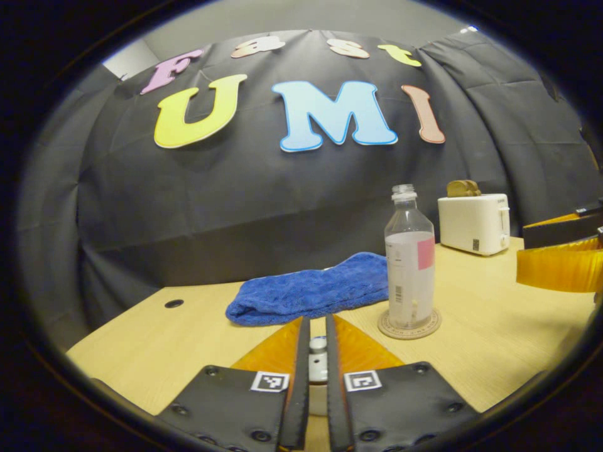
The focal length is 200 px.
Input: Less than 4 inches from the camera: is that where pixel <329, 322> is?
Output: No.
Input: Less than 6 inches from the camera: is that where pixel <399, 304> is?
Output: No.
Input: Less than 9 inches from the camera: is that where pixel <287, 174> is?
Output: No.
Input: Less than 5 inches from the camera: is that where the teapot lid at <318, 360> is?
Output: Yes.
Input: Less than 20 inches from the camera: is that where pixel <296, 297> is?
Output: Yes.
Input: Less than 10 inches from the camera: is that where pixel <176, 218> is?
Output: No.
